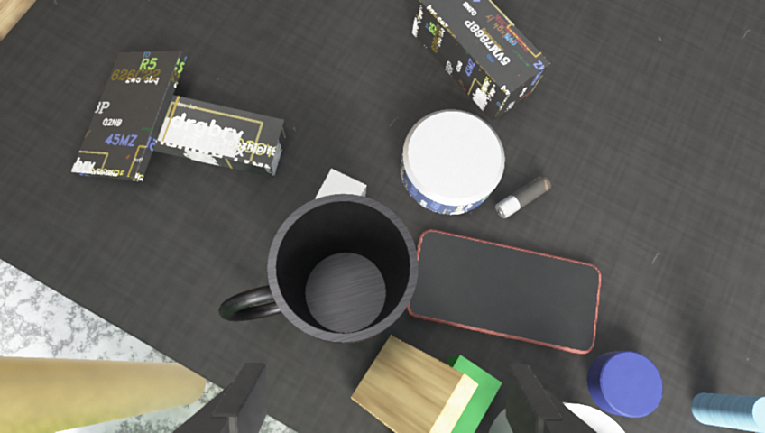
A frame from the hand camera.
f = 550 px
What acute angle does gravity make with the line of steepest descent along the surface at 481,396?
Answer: 90°
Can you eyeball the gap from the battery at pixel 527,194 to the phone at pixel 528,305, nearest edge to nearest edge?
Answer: 2 centimetres
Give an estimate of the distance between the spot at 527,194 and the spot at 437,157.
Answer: 9 centimetres
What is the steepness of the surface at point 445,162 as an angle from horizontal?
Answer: 0°
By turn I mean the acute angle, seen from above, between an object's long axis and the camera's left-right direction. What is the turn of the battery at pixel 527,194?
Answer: 34°
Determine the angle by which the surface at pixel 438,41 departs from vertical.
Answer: 0°
